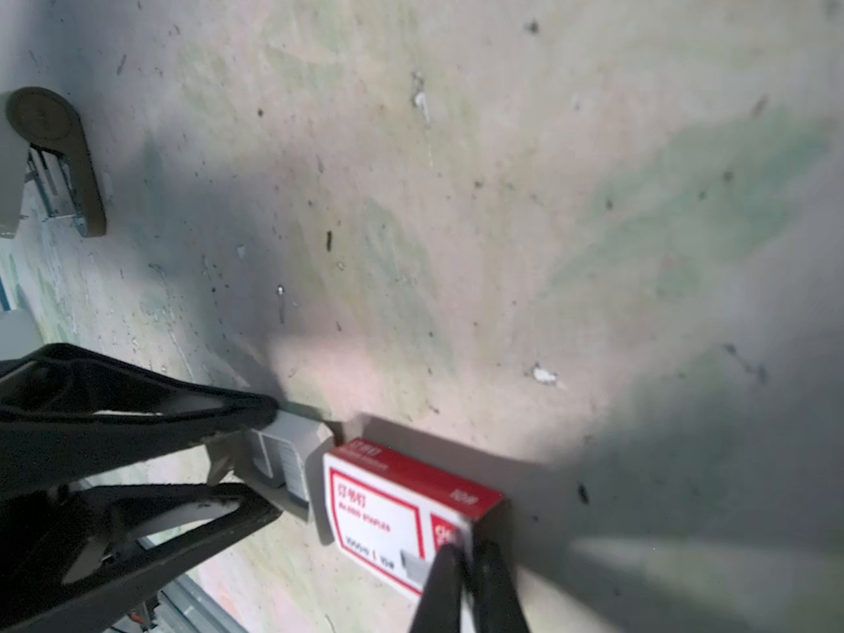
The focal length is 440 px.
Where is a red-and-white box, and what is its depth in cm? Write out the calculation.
Location: (400, 506)
Opposite edges: (377, 575), (422, 462)
Size in the image = √((422 - 377)² + (575 - 462)²) = 122 px
True size ≈ 2.8 cm
Distance from the camera = focal length × true size / size in the image = 440 × 2.8 / 122 = 10.1 cm
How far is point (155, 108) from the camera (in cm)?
16.5
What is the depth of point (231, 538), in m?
0.141
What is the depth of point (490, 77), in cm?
7.9
